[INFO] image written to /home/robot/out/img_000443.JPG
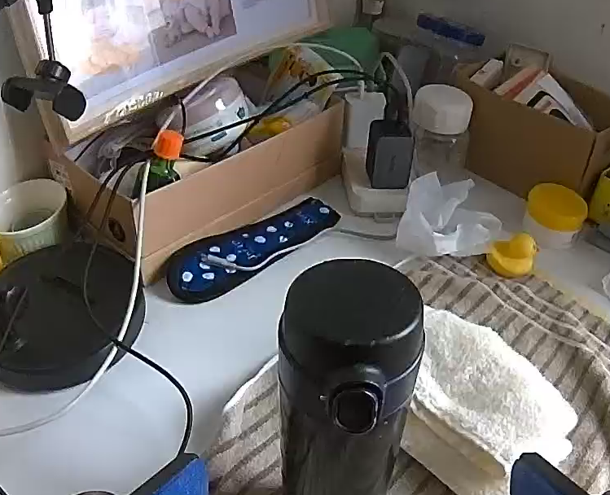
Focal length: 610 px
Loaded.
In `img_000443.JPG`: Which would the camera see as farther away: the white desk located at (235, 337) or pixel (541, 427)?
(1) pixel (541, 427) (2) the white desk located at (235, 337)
(2) the white desk located at (235, 337)
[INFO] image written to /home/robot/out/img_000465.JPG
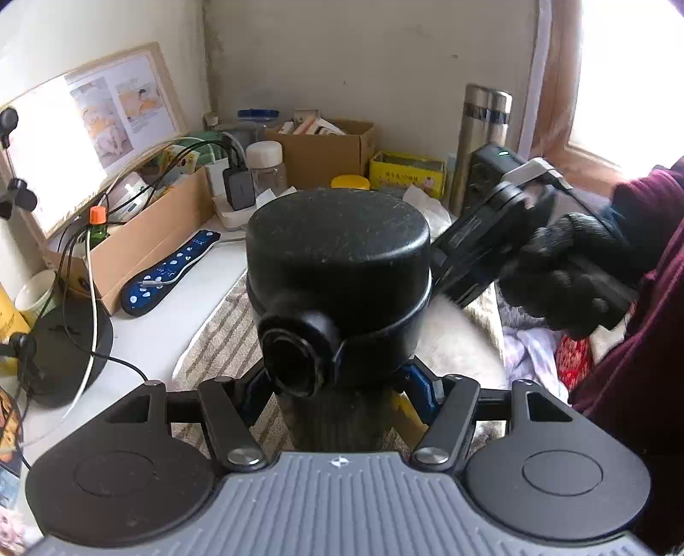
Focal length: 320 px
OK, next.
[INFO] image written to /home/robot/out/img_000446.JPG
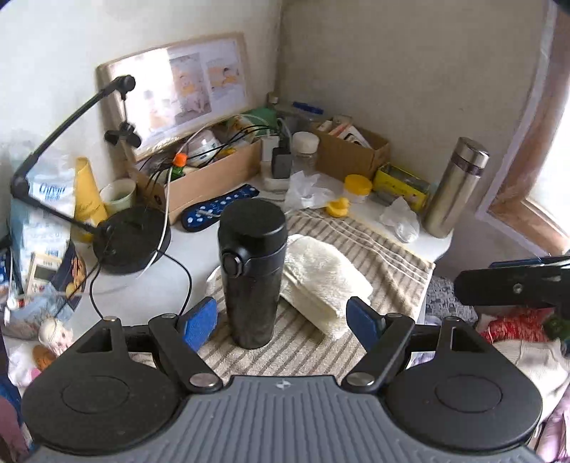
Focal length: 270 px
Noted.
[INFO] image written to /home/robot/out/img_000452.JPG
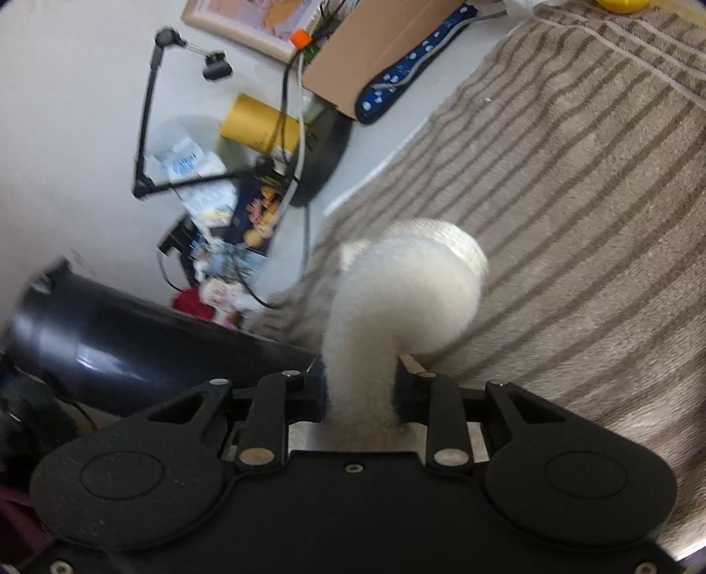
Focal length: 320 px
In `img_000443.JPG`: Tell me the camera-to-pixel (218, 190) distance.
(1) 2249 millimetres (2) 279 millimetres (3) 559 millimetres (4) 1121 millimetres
(3) 559 millimetres
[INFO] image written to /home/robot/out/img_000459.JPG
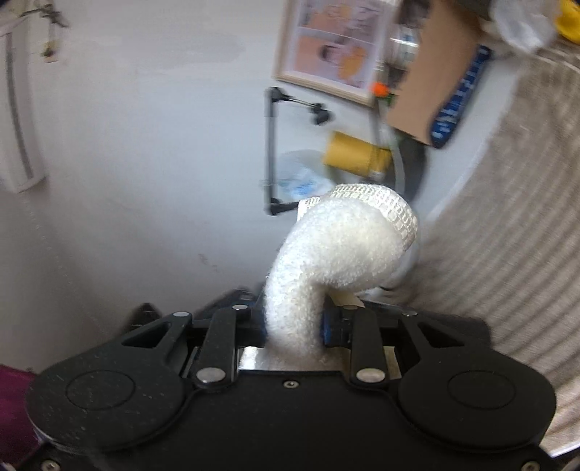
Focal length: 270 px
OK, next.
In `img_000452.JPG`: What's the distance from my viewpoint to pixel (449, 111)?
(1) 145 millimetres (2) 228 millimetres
(2) 228 millimetres
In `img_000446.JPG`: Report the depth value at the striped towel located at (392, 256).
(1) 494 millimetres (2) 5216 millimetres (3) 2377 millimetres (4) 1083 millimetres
(1) 494 millimetres
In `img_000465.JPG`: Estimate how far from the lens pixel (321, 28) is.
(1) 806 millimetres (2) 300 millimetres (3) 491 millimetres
(3) 491 millimetres
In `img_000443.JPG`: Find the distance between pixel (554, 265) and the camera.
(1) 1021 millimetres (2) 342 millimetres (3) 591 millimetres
(3) 591 millimetres
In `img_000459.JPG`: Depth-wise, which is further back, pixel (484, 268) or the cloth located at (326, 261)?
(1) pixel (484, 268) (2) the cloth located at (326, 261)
(1) pixel (484, 268)
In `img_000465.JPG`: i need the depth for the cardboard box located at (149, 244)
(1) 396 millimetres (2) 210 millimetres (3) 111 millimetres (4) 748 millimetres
(1) 396 millimetres
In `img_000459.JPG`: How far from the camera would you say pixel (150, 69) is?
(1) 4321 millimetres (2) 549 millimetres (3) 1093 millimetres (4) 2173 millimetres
(2) 549 millimetres
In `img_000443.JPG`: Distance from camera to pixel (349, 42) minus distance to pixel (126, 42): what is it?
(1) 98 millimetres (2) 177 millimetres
(2) 177 millimetres
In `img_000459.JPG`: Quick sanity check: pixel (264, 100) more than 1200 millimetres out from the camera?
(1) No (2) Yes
(1) No
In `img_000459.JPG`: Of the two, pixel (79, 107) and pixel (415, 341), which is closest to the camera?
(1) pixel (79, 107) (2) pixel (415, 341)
(2) pixel (415, 341)
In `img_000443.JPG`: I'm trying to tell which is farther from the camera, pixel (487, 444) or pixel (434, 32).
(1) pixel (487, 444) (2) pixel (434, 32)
(2) pixel (434, 32)
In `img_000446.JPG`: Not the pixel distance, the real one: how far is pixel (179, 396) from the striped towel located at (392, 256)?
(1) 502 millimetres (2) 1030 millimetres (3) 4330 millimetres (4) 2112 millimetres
(1) 502 millimetres
